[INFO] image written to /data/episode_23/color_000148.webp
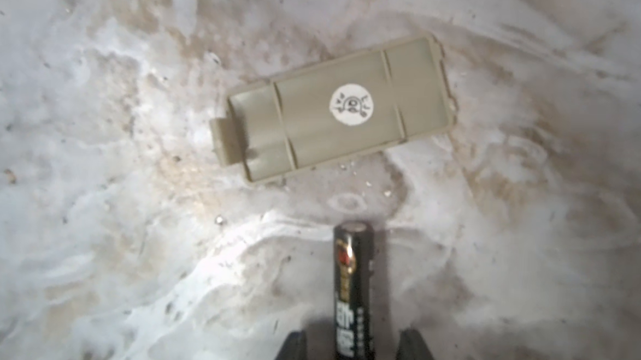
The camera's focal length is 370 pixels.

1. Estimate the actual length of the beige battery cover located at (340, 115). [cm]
Around 5.9 cm
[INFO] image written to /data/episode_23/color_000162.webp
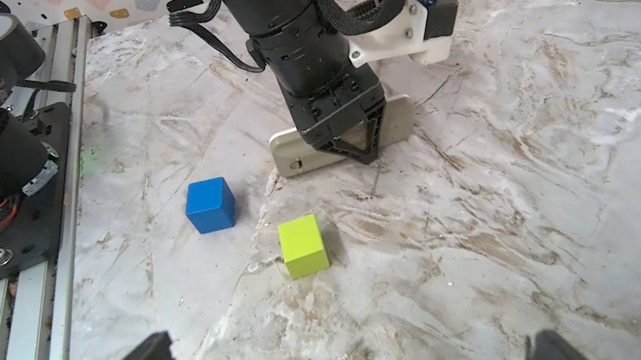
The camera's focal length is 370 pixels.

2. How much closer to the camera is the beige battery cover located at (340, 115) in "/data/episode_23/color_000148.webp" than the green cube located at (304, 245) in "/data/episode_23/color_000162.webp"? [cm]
17.4 cm
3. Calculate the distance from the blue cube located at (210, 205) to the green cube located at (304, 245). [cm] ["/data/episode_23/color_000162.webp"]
Around 8.8 cm
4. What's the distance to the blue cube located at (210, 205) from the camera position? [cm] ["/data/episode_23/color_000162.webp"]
Around 29.8 cm
